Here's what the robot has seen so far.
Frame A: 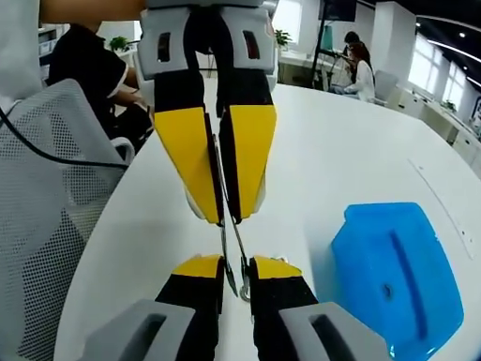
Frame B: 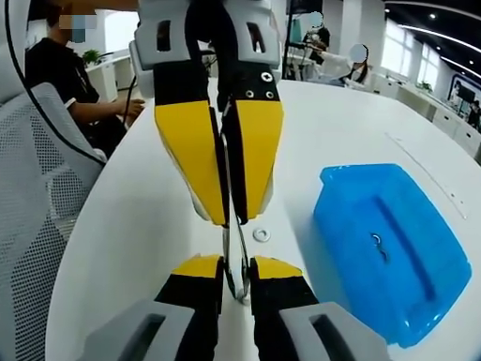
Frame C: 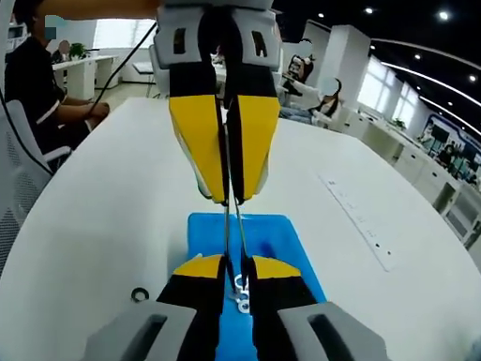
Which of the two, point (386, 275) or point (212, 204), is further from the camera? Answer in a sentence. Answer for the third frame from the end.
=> From the camera's viewpoint, the farther of point (386, 275) and point (212, 204) is point (386, 275).
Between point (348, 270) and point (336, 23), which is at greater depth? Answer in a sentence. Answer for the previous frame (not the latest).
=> When point (348, 270) and point (336, 23) are compared by camera distance, the farther is point (336, 23).
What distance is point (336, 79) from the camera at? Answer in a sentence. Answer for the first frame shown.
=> Along the camera's viewing axis, point (336, 79) is 192.9 cm out.
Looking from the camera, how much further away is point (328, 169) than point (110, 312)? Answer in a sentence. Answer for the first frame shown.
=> With point (110, 312) set to zero depth, point (328, 169) sits at 17.7 cm.
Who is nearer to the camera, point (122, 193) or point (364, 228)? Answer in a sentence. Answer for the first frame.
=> Comparing how far point (122, 193) and point (364, 228) are from the camera, the nearer is point (364, 228).
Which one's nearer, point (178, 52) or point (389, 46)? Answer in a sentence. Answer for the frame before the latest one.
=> Between point (178, 52) and point (389, 46), the one closer to the camera is point (178, 52).
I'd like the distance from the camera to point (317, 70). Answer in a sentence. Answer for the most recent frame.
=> Relative to the camera, point (317, 70) sits at a depth of 396.2 cm.
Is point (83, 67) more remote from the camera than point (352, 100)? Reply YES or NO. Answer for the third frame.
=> NO.
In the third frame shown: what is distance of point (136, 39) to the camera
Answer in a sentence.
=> The estimated depth of point (136, 39) from the camera is 303.7 cm.
